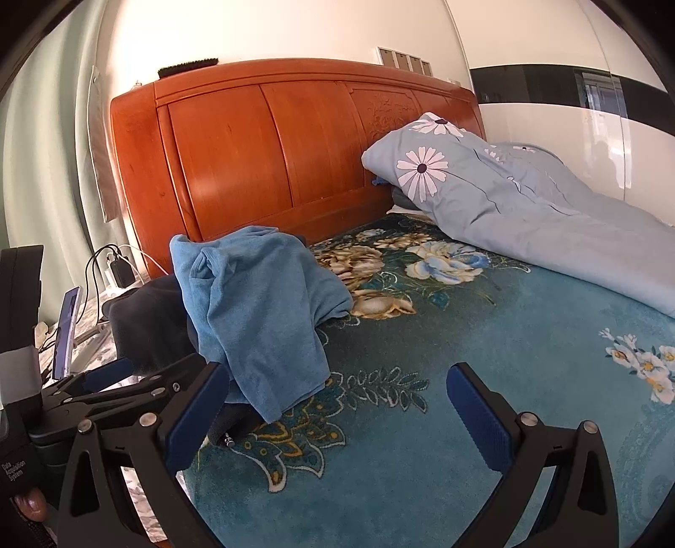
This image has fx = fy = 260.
Point [368, 138] is more remote from the camera than point [166, 162] by 10.2 inches.
As far as I can tell, point [350, 110] is 26.5 inches from the camera.
Checking point [222, 175] against point [446, 425], the farther from the camera turns out to be point [222, 175].
In this image, the depth of point [144, 142] is roughly 16.5 inches.
Measured in 3D, the distance from point [166, 162] to point [144, 142] is 3.6 inches.
